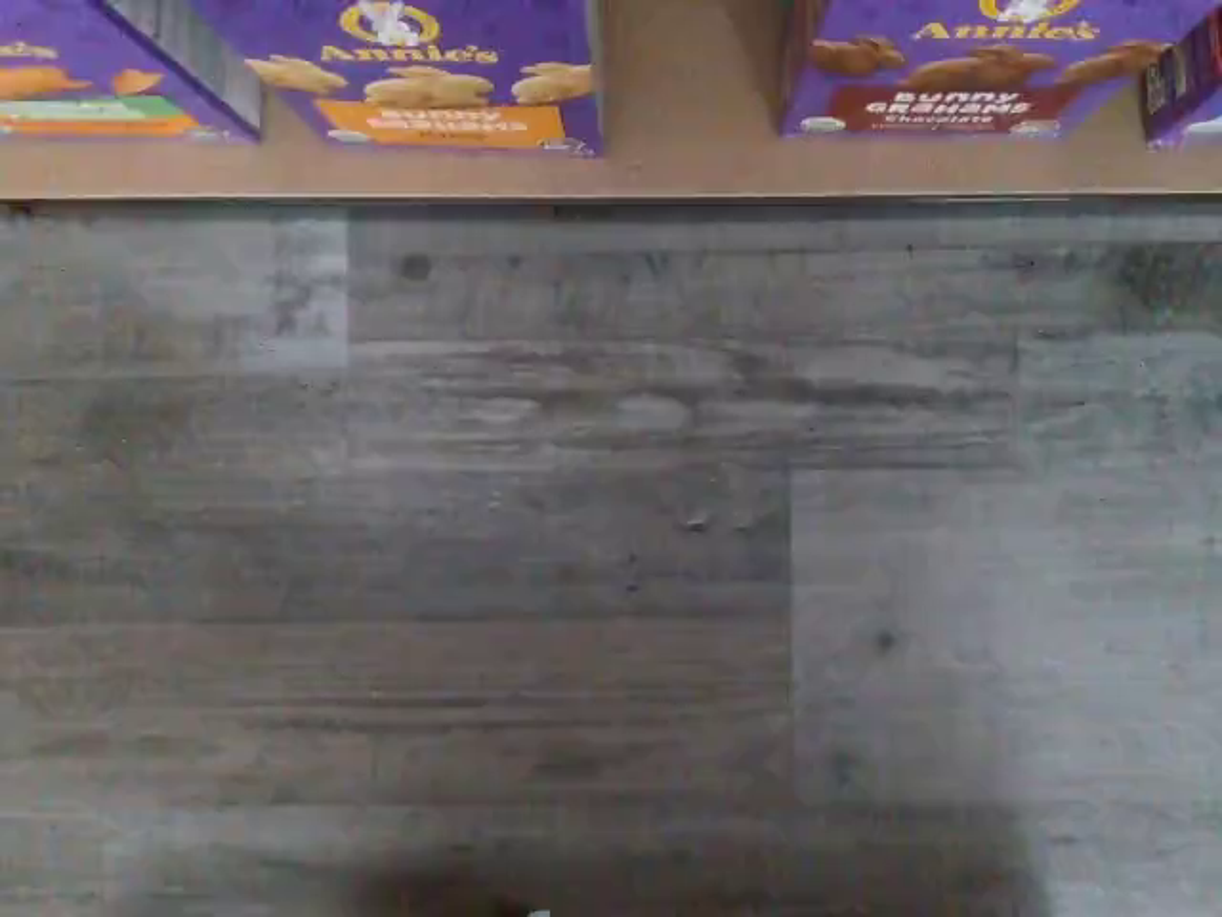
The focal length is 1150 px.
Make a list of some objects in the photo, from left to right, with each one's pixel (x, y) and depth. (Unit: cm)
- purple snack box: [69, 67]; 46.2 cm
- purple snack box: [518, 75]; 45.5 cm
- purple snack box: [867, 67]; 47.0 cm
- purple snack box: [1180, 96]; 53.0 cm

